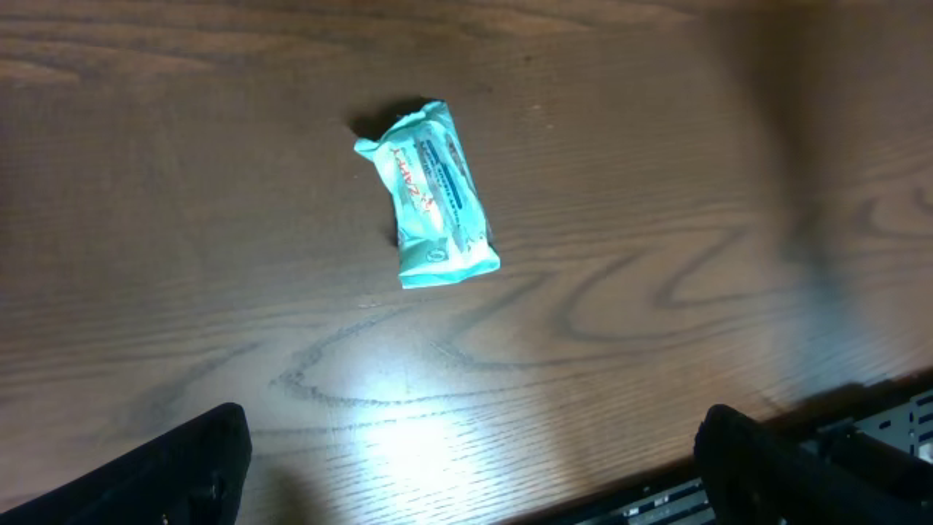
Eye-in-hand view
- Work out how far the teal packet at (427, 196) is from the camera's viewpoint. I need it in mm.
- ~304 mm
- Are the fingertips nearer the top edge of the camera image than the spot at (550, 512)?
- Yes
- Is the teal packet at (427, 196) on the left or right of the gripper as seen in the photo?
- Left
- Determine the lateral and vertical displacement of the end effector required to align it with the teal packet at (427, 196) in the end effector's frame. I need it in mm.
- Left: 27 mm / down: 23 mm
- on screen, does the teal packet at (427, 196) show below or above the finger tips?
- Above
